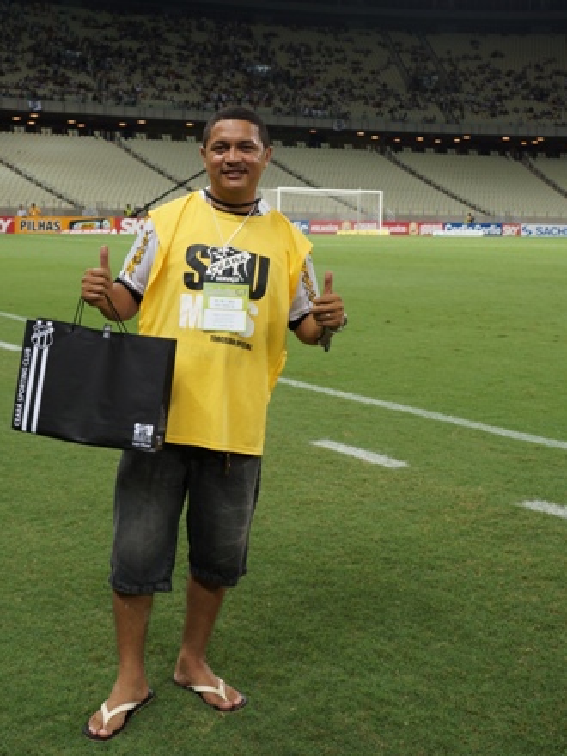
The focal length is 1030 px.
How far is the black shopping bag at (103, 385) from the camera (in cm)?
266.4
